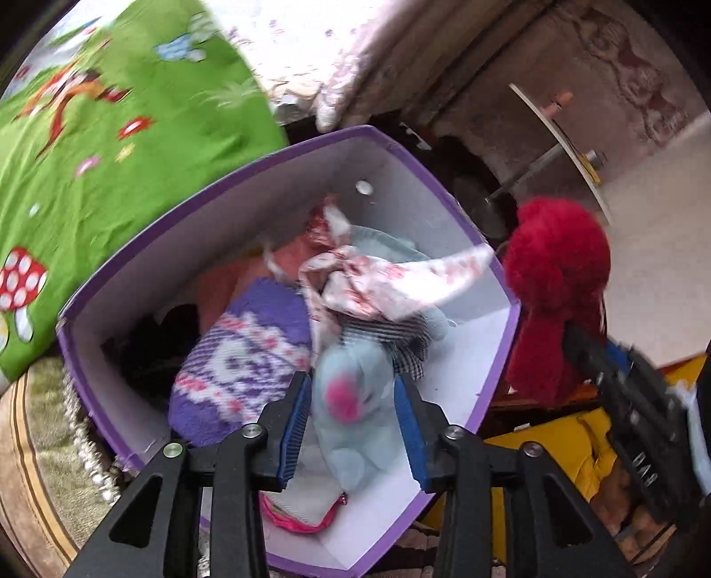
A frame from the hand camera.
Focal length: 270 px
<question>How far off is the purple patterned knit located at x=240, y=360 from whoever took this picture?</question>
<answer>Around 16.0cm.</answer>
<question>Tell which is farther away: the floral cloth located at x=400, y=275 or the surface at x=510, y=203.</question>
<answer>The surface at x=510, y=203.</answer>
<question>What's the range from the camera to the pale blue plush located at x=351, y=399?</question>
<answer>Around 18.5cm.</answer>
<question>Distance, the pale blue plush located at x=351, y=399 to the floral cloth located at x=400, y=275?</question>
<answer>Around 9.3cm.</answer>
